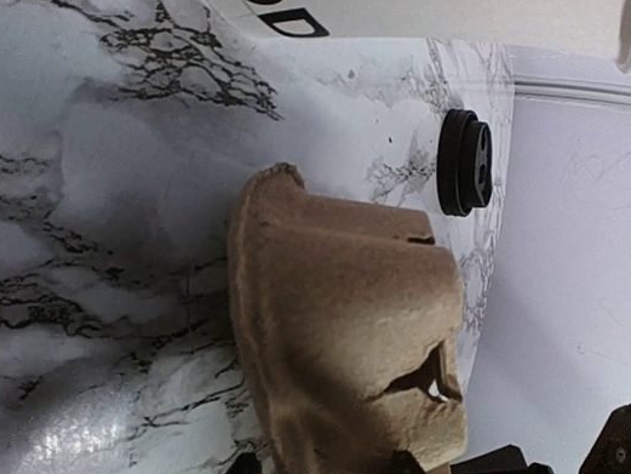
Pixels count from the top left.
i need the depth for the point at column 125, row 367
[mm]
100 mm
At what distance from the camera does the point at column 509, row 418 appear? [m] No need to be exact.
0.60 m
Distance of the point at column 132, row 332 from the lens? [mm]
101 mm
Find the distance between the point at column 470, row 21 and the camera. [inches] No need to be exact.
3 in
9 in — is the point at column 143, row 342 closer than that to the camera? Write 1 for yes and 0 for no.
1
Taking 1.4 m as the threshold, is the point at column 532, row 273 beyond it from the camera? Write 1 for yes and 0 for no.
0
